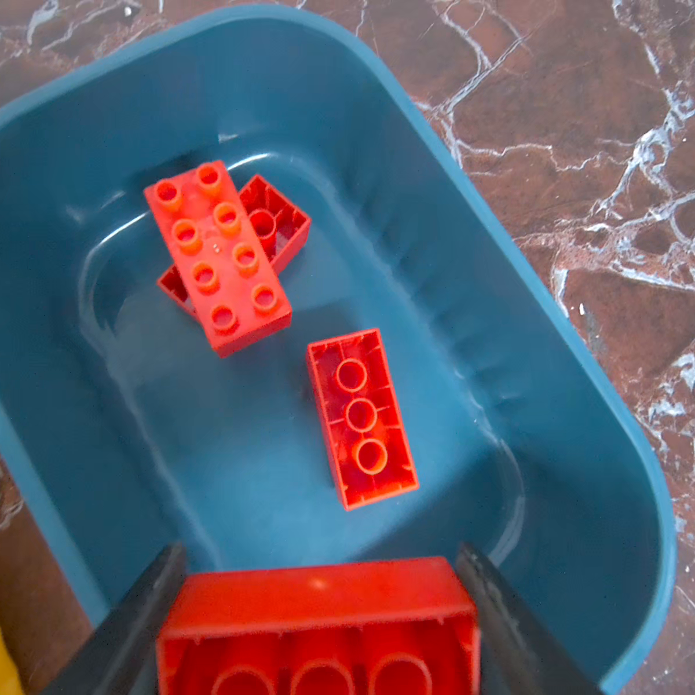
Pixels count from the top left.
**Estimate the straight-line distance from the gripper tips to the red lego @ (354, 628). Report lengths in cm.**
2 cm.

